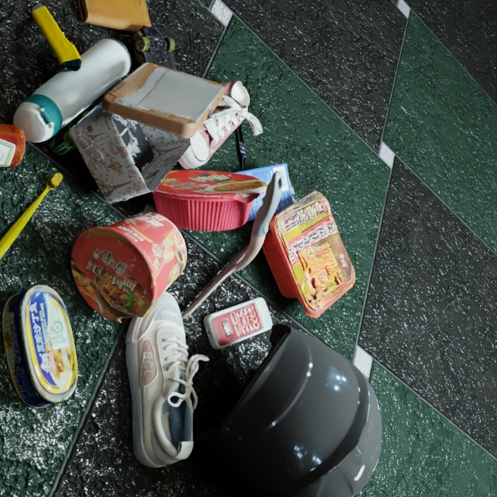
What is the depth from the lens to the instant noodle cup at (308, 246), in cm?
132.0
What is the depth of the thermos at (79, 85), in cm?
111.4
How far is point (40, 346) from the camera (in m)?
0.934
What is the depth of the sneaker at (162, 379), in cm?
104.8
